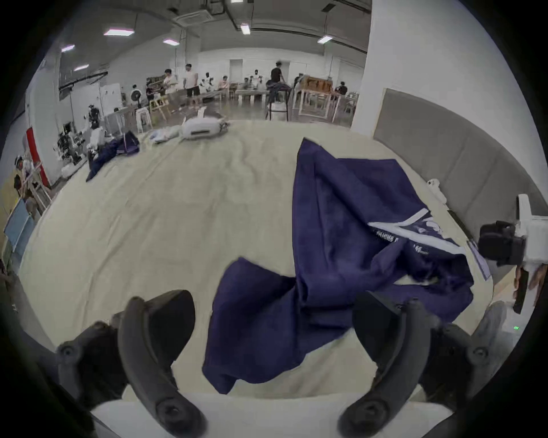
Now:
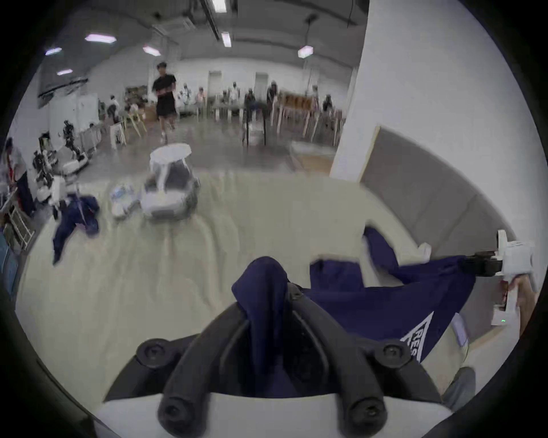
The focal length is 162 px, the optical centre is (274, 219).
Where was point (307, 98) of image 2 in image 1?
[328, 82]
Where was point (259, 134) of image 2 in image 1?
[281, 114]
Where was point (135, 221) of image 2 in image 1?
[174, 141]
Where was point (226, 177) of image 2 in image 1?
[253, 123]
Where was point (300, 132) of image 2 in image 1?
[322, 114]
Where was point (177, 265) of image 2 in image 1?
[211, 156]
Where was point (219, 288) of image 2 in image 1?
[245, 165]
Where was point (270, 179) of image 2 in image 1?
[291, 125]
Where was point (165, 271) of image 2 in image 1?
[199, 159]
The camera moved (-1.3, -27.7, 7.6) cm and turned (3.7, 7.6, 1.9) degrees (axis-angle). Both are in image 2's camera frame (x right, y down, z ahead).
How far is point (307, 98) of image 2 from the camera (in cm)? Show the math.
Match in image 1: (328, 82)
Lens distortion: too large to triangulate
Depth ≈ 314.2 cm
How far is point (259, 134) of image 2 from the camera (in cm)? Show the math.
Match in image 1: (281, 114)
Lens distortion: too large to triangulate
Depth ≈ 257.6 cm
